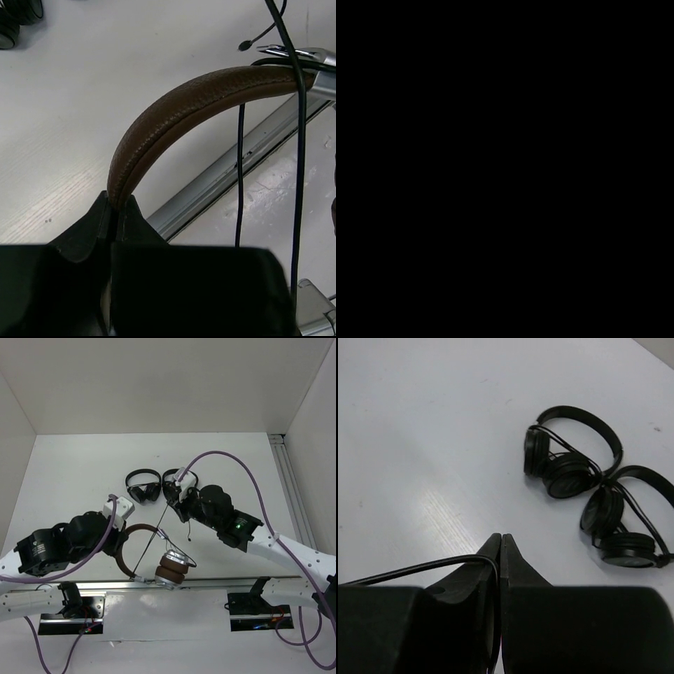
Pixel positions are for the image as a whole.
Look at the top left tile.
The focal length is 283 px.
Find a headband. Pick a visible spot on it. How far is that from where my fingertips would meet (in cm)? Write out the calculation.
Where the fingertips would meet: pixel (118, 198), depth ≈ 14.9 cm
Headband: pixel (187, 107), depth ≈ 10.5 cm
Forward = object depth - fingertip depth = 10.5 - 14.9 = -4.4 cm
Right of the fingertips ≈ 2.7 cm
Down from the fingertips ≈ -3.9 cm
Straight-line distance = √(forward² + right² + down²) = √((-4.4)² + 2.7² + (-3.9)²) = 6.5 cm
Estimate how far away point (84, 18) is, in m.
0.404
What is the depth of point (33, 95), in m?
0.393
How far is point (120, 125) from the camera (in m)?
0.395
